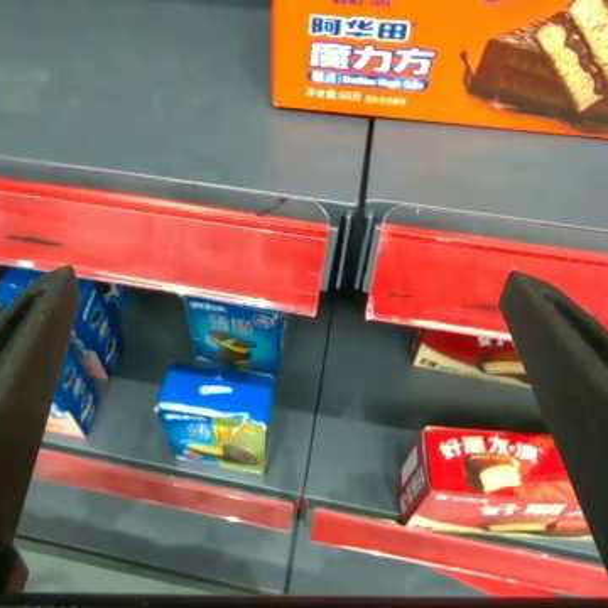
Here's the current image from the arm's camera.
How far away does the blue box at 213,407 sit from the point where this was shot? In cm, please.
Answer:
47.8
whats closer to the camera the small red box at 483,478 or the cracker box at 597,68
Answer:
cracker box
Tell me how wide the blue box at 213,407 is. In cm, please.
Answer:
9.8
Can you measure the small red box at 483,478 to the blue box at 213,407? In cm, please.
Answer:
23.3
